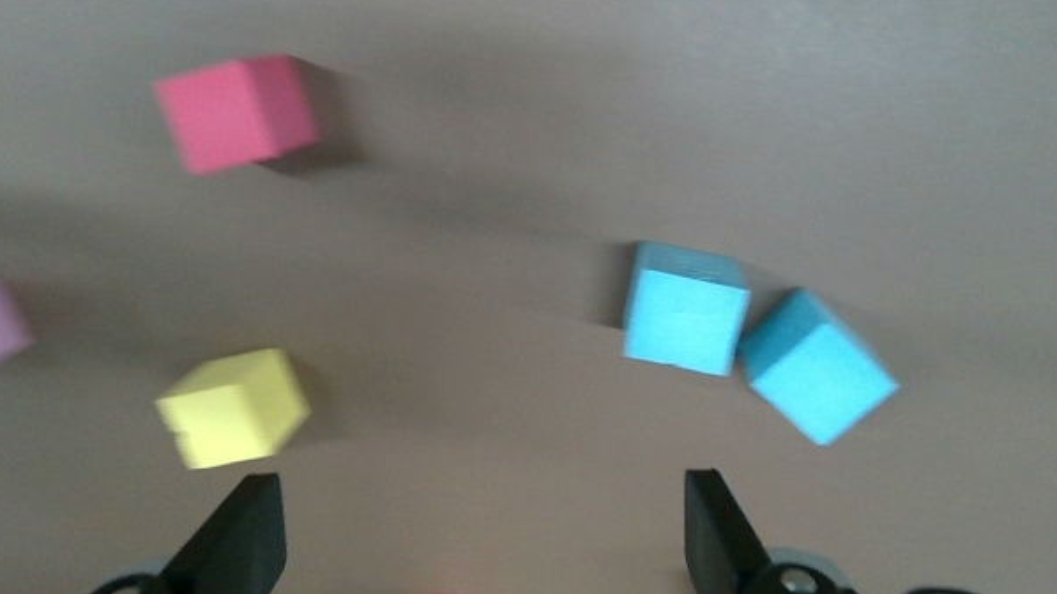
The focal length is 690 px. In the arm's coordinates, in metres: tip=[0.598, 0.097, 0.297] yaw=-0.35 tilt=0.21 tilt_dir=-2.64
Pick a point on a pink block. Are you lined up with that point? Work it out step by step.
Pink block: pixel (234, 112)
Where the gripper would land: (573, 195)
Gap right in the picture ~ -0.199 m
Gap up in the picture ~ 0.061 m
Picture right, in the arm's axes = (cos(yaw), sin(yaw)) = (cos(-0.35), sin(-0.35)) = (0.939, -0.343)
Picture up, in the arm's axes = (-sin(yaw), cos(yaw)) = (0.343, 0.939)
Move = gap right * picture right + gap up * picture up = -0.199 * (0.939, -0.343) + 0.061 * (0.343, 0.939) = (-0.166, 0.126) m
Goal = tip + move = (0.598, 0.097) + (-0.166, 0.126) = (0.432, 0.223) m
Distance to move = sqrt((-0.166)**2 + 0.126**2) = 0.208 m
Lined up (within 0.02 m)? 0.208 >= 0.02, so no
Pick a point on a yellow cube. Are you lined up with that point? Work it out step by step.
Yellow cube: pixel (234, 412)
Where the gripper would land: (573, 195)
Gap right in the picture ~ -0.230 m
Gap up in the picture ~ -0.143 m
Picture right, in the arm's axes = (cos(yaw), sin(yaw)) = (cos(-0.35), sin(-0.35)) = (0.939, -0.343)
Picture up, in the arm's axes = (-sin(yaw), cos(yaw)) = (0.343, 0.939)
Move = gap right * picture right + gap up * picture up = -0.230 * (0.939, -0.343) + (-0.143) * (0.343, 0.939) = (-0.265, -0.055) m
Goal = tip + move = (0.598, 0.097) + (-0.265, -0.055) = (0.333, 0.042) m
Distance to move = sqrt((-0.265)**2 + (-0.055)**2) = 0.271 m
Lined up (within 0.02 m)? 0.271 >= 0.02, so no
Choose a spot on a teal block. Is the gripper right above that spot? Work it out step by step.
Teal block: pixel (812, 368)
Where the gripper would land: (573, 195)
Gap right in the picture ~ 0.147 m
Gap up in the picture ~ -0.090 m
Picture right, in the arm's axes = (cos(yaw), sin(yaw)) = (cos(-0.35), sin(-0.35)) = (0.939, -0.343)
Picture up, in the arm's axes = (-sin(yaw), cos(yaw)) = (0.343, 0.939)
Move = gap right * picture right + gap up * picture up = 0.147 * (0.939, -0.343) + (-0.090) * (0.343, 0.939) = (0.107, -0.135) m
Goal = tip + move = (0.598, 0.097) + (0.107, -0.135) = (0.705, -0.038) m
Distance to move = sqrt(0.107**2 + (-0.135)**2) = 0.172 m
Lined up (within 0.02 m)? 0.172 >= 0.02, so no
